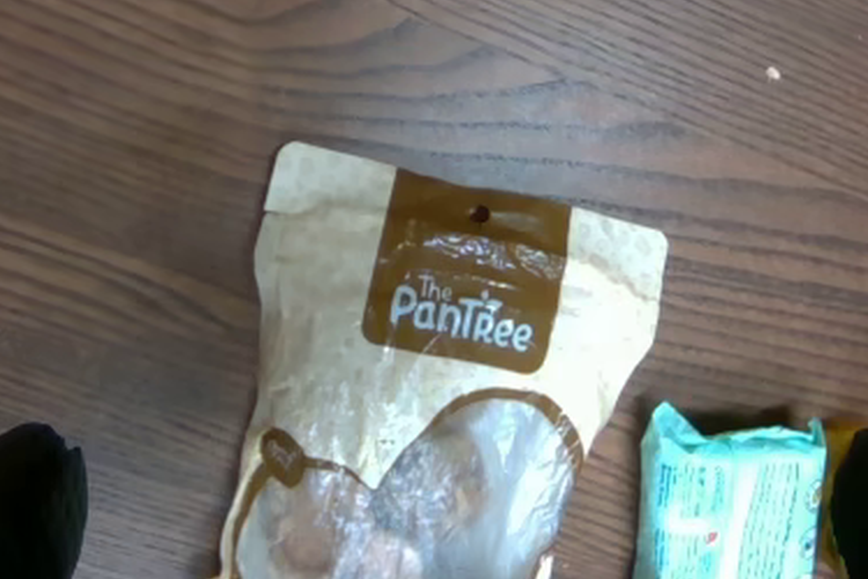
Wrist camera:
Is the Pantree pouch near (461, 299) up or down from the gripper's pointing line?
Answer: Down.
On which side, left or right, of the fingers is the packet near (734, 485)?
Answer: Right.
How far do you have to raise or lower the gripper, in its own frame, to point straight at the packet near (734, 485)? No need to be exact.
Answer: Down 15 cm.
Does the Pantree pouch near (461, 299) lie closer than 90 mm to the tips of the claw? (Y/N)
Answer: N.
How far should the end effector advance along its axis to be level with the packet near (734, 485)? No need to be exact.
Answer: 14 cm.
